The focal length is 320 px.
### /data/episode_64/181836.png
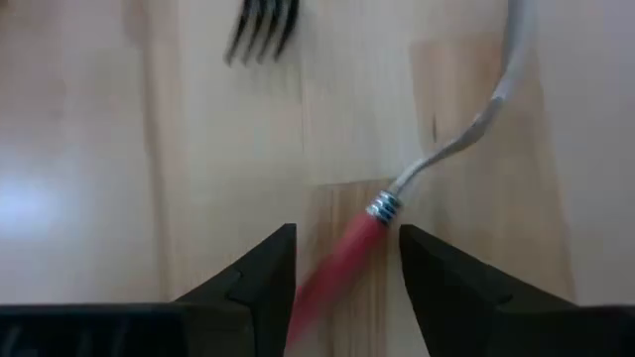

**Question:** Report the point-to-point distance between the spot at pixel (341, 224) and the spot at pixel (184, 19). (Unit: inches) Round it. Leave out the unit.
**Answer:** 4

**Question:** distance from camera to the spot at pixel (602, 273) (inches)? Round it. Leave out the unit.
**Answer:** 4

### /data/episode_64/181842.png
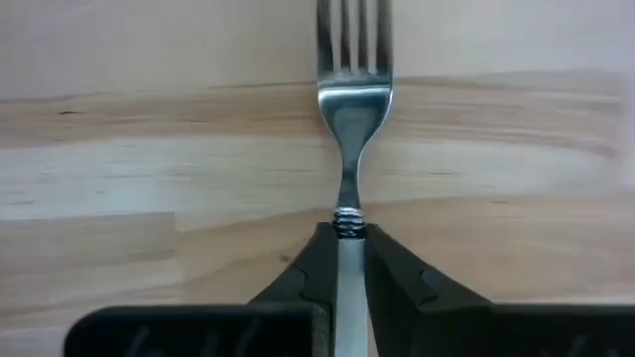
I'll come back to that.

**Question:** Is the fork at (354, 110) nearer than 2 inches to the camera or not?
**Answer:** No.

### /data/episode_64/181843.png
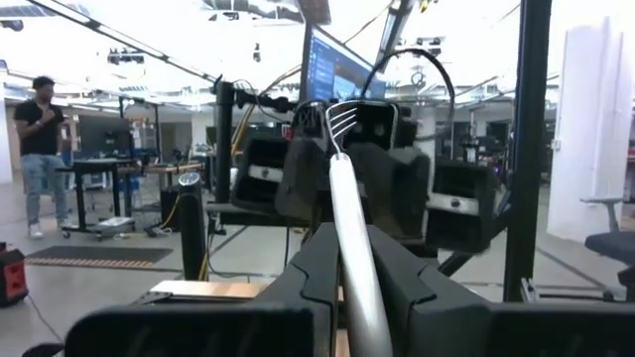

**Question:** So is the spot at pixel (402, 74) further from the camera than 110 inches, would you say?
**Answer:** Yes.

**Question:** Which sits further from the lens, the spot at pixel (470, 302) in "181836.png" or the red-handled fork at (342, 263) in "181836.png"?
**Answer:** red-handled fork at (342, 263) in "181836.png"

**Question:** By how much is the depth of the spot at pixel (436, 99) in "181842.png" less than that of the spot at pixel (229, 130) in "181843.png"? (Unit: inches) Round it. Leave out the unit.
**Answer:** 37

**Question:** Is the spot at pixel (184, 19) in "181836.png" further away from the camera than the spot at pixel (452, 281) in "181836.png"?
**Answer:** Yes.

